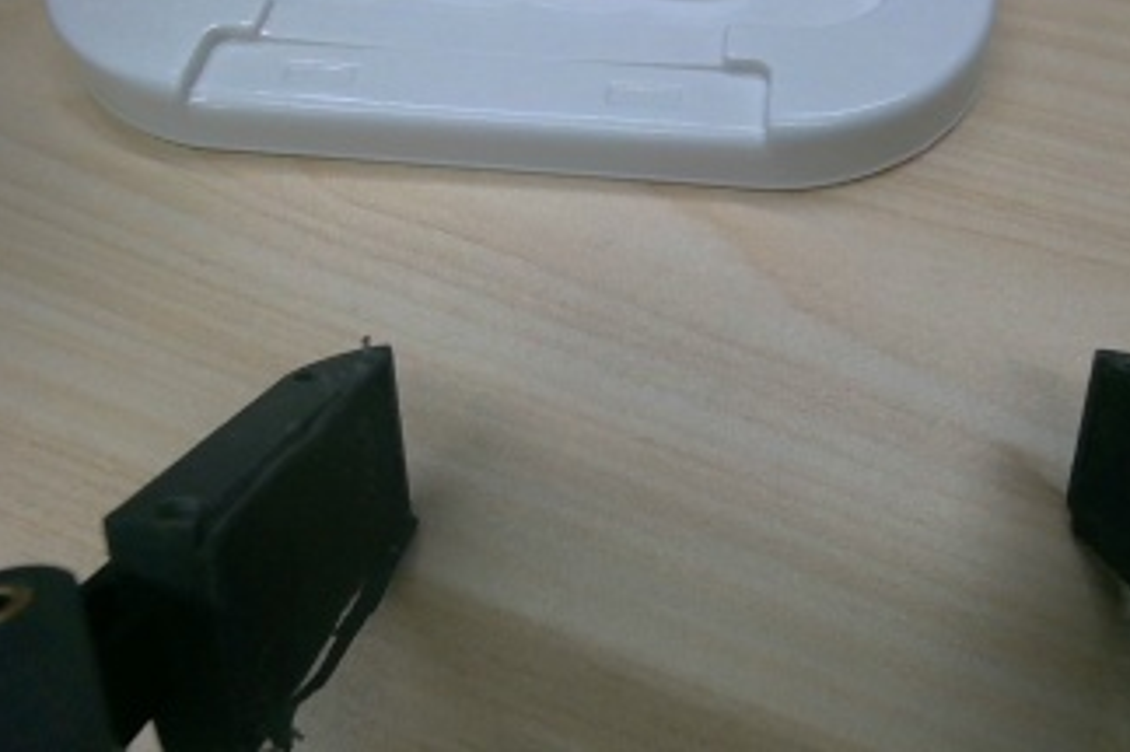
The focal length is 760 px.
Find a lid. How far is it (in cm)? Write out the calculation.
Position in the image: (540, 71)
Edges: (75, 50), (984, 50)
Span in pixels = 984 − 75 = 909 px
Real span ≈ 14.7 cm
Distance = focal length × real span / span in pixels = 760 × 14.7 / 909 = 12.3 cm
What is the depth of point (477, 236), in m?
0.12
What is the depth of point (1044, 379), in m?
0.11
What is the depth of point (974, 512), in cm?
9.9
